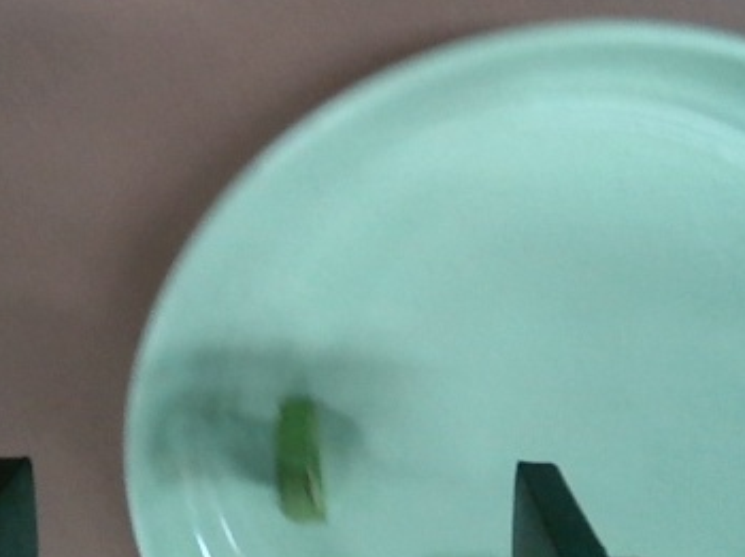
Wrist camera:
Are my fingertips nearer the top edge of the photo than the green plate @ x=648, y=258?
no
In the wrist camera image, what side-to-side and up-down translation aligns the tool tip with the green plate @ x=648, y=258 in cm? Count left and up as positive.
(-8.4, 4.6)
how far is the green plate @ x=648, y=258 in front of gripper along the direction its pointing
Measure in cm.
3.0
